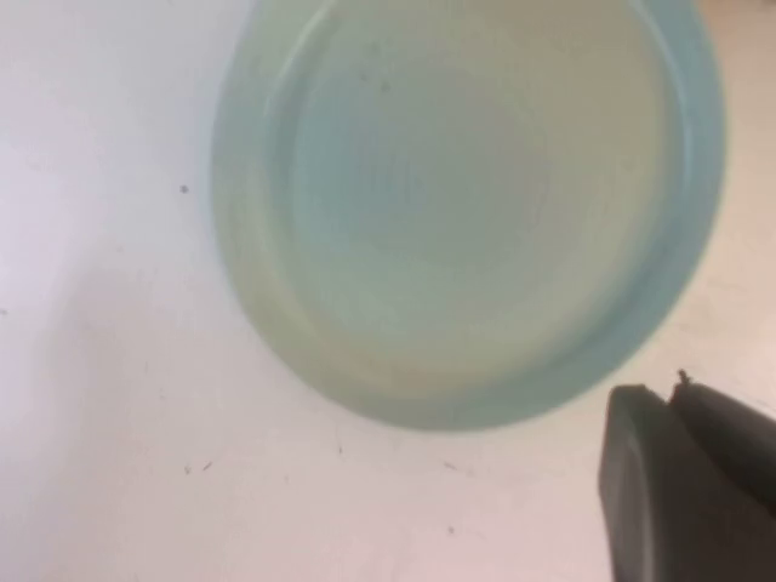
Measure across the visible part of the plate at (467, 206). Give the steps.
Physical size: about 20.3 cm
Edge pixels: (215, 215), (713, 215)
Size in the image = 713 - 215 = 498 px
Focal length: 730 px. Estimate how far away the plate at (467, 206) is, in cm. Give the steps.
Depth = focal length * physical size / size in the image = 730 * 20.3 / 498 = 29.8 cm
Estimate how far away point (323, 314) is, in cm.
30.6
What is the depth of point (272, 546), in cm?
32.1
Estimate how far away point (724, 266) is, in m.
0.24
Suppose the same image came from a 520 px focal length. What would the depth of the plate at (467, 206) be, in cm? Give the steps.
Depth = focal length * physical size / size in the image = 520 * 20.3 / 498 = 21.2 cm
